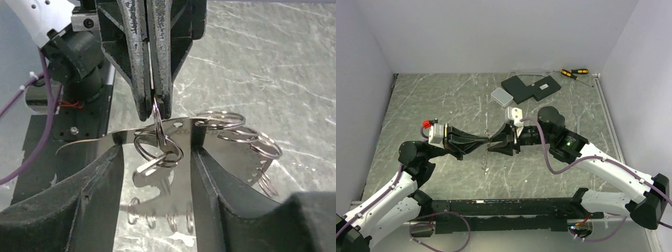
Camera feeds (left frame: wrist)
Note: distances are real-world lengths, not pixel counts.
### Determine the distance from the point at 50,10 to the point at 317,113. Round it. Tell me briefly.
Close to 45 cm.

### Which is the more faraway one, the point at 71,156 or the point at 34,203? Tell me briefly.
The point at 71,156.

### How far is it from the point at 34,203 over to the point at 120,116? Round it. Tell me briefly.
Estimated: 44 cm.

### How far away does the point at 317,113 sit from the point where this was shot? Round it. Answer in a sentence.
I'd say 53 cm.

